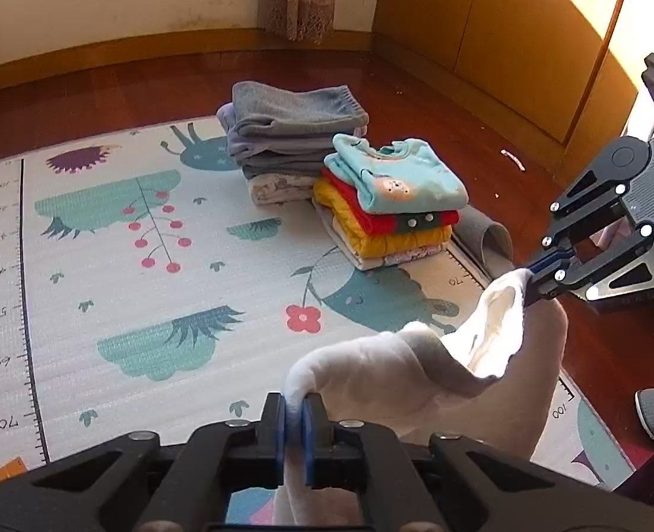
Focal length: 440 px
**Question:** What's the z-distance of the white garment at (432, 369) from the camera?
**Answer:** I'd say 6.6 inches.

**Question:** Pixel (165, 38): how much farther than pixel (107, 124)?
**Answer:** About 16.3 inches.

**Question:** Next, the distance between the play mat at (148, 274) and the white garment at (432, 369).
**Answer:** 23.7 inches or so.

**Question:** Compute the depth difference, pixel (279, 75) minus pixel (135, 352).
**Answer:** Roughly 35.6 inches.

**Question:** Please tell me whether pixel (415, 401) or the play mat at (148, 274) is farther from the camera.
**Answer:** That's the play mat at (148, 274).

